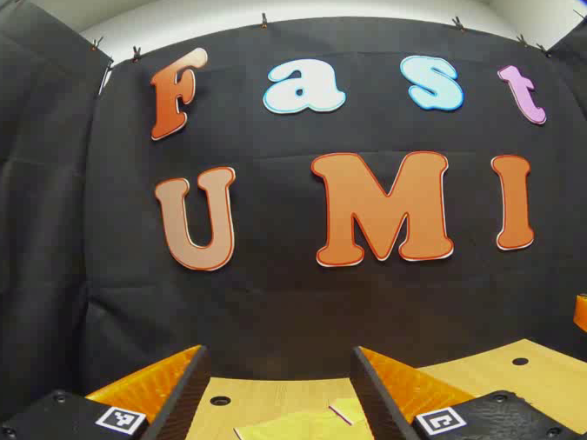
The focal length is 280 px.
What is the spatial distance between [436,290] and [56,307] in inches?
41.49

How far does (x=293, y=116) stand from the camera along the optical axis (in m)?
0.758

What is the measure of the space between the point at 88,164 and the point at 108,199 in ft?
0.614

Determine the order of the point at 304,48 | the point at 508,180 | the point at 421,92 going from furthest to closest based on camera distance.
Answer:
the point at 304,48, the point at 421,92, the point at 508,180

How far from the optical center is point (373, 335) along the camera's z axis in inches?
26.37

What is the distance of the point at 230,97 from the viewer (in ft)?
2.590

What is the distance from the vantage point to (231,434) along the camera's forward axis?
1.354 ft

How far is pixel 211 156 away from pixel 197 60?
474 millimetres

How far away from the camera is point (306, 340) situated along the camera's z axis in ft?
2.340

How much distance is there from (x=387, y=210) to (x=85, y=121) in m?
1.087

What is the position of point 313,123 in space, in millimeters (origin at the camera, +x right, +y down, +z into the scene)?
(59, -311, 749)

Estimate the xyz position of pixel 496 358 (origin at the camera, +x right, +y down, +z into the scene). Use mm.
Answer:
(629, 465, 571)

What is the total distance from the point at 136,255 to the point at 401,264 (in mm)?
747

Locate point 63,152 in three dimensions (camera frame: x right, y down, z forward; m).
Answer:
(-0.768, -0.271, 0.675)

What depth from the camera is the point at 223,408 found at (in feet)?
1.720

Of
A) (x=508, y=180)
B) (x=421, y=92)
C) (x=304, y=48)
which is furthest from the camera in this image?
(x=304, y=48)

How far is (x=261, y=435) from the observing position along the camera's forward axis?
1.363 ft

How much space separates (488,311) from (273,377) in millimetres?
645

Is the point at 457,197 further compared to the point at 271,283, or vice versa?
the point at 271,283

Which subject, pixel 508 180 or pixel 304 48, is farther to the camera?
pixel 304 48

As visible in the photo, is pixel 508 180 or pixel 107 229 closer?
pixel 508 180

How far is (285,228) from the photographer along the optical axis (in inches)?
28.86

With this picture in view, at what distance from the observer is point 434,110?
0.655 meters
